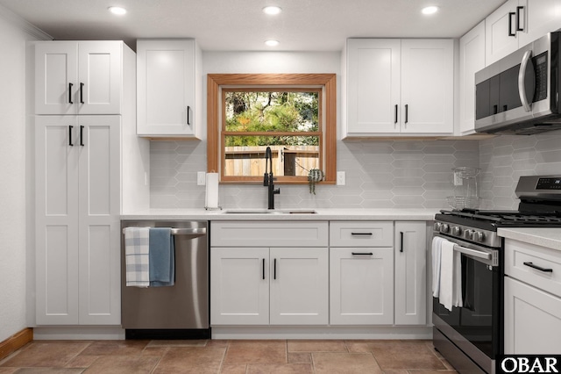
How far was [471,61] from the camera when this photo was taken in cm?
315

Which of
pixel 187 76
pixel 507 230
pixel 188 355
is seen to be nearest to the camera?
pixel 507 230

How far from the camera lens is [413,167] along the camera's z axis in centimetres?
371

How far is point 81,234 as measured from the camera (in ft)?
10.1

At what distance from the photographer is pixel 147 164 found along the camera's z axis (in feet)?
12.0

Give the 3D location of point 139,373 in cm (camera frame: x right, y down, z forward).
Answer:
(-85, 113, 258)

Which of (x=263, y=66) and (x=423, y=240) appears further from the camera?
(x=263, y=66)

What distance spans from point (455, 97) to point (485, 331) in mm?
1843

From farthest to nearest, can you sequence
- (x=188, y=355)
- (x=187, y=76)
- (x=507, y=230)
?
(x=187, y=76) → (x=188, y=355) → (x=507, y=230)

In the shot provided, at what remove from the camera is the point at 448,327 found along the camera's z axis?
273 centimetres

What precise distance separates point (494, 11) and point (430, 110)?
799 millimetres

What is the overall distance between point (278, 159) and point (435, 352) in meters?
1.97

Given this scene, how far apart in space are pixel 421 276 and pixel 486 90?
1.35m

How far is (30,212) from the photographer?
3076mm

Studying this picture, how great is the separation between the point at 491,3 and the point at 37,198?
3362 millimetres

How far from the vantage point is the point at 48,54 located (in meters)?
3.07

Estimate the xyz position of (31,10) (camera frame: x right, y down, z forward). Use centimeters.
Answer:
(-167, -118, 285)

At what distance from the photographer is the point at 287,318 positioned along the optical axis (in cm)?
309

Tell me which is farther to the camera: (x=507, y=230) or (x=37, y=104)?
(x=37, y=104)

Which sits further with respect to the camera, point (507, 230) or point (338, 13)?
point (338, 13)

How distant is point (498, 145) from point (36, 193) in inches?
139

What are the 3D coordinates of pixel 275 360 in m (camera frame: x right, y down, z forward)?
(-0.03, 1.13, 2.78)

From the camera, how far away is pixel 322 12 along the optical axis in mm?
2881
